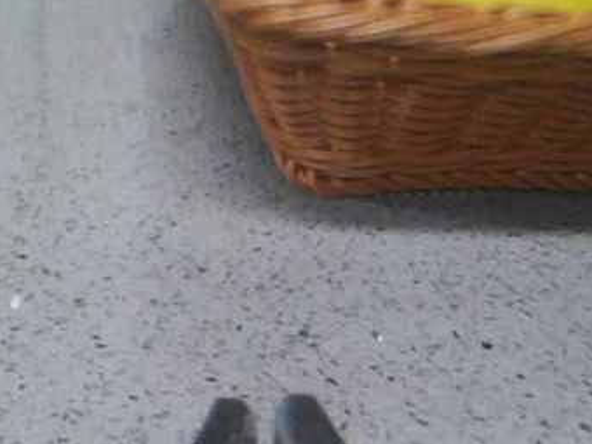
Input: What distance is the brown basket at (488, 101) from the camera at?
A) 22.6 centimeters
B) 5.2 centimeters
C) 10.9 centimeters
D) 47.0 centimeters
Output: A) 22.6 centimeters
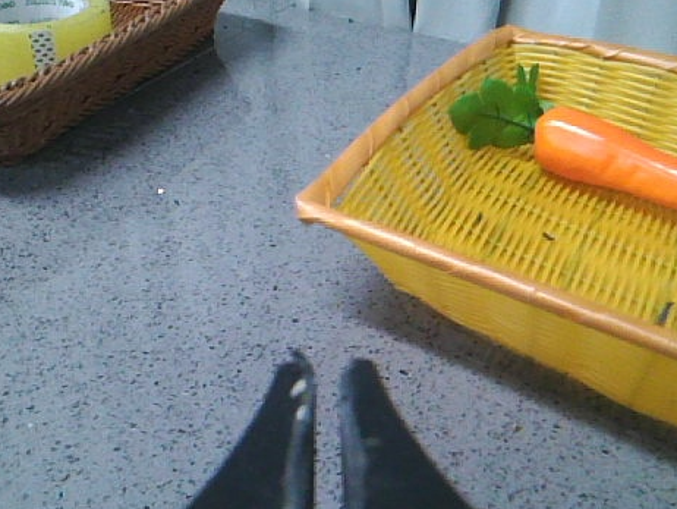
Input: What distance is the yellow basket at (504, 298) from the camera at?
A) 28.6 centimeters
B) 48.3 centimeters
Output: A) 28.6 centimeters
